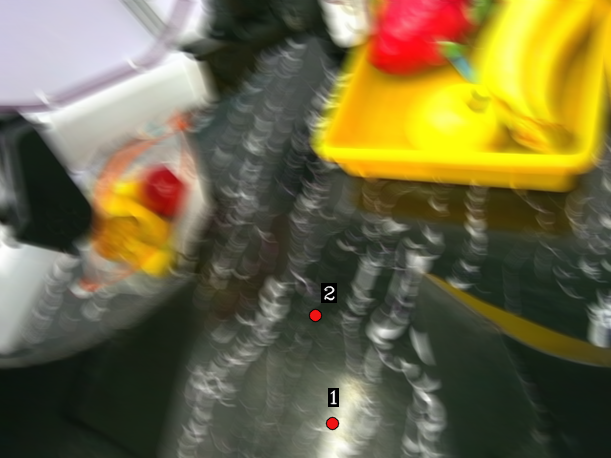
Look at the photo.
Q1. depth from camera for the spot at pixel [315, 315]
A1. The depth is 15 in.

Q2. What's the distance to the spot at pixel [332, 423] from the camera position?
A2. 13 in from the camera.

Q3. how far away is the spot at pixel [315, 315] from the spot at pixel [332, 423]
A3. roughly 4 in

